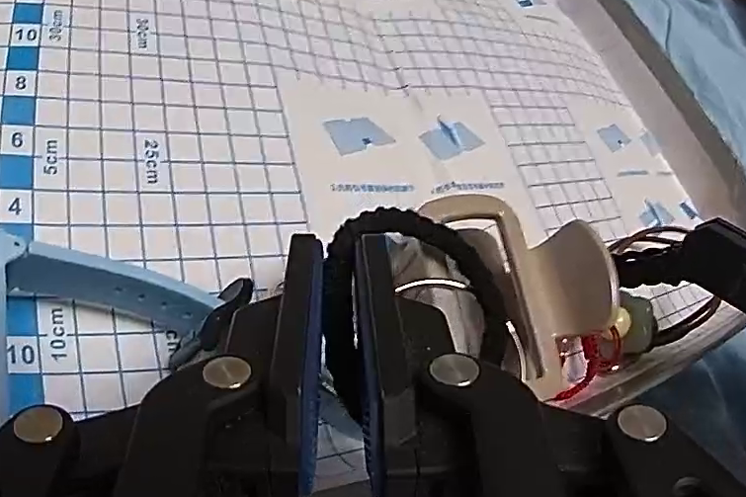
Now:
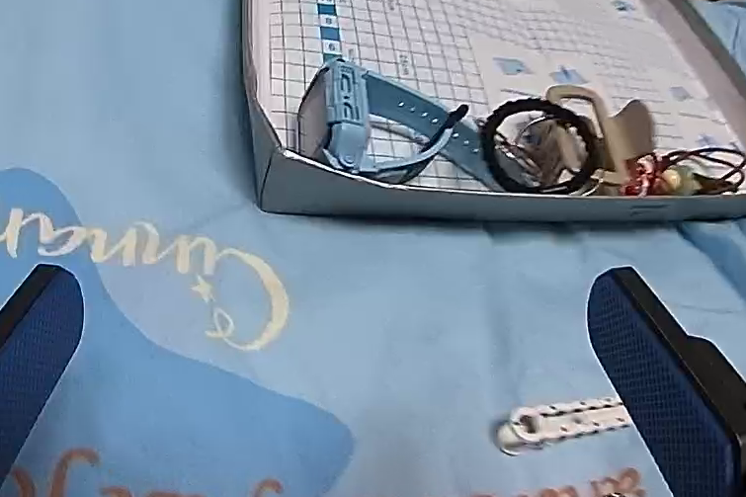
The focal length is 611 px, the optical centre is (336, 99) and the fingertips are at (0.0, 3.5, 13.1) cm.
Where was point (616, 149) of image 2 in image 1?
[539, 311]
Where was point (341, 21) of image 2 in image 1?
[43, 81]
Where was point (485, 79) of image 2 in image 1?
[305, 171]
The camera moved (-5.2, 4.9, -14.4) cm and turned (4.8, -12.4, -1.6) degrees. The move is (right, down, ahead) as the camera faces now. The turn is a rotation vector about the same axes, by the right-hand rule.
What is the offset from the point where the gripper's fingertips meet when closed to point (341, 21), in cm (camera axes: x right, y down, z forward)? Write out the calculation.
Match in image 1: (43, 81)
Lens distortion: too large to triangulate
Depth by eye ≈ 32.5 cm
Right of the camera = (x - centre x) * depth / focal length = (341 - 336) * 32.5 / 611 = 0.3 cm
Down from the camera = (y - centre y) * depth / focal length = (21 - 99) * 32.5 / 611 = -4.1 cm
From the fingertips = (right, down, depth) - fingertips = (0.3, -4.1, 32.5) - (0.0, 3.5, 13.1) = (0.3, -7.6, 19.4) cm
Between the fingers? no
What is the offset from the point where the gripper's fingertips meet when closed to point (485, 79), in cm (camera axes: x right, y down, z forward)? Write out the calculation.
Match in image 1: (305, 171)
Lens distortion: small
With the camera's turn undone = (305, 171) rotated by (-4.8, 12.4, 1.6) degrees = (436, 226)
Parallax in y = 226 - 79 = 147 px
Pixels from centre = 226 - 99 = 127 px
Depth = (focal length * move down - pixels from centre * move ahead) / parallax = (611 * 4.9 - 127 * (-14.4)) / 147 = (2993.9 - (-1828.8)) / 147 = 4822.7 / 147 = 32.8 cm
Right of the camera ≈ 8.2 cm
Down from the camera ≈ -1.1 cm
From the fingertips = (right, down, depth) - fingertips = (8.2, -1.1, 32.8) - (0.0, 3.5, 13.1) = (8.2, -4.6, 19.7) cm
Between the fingers? no
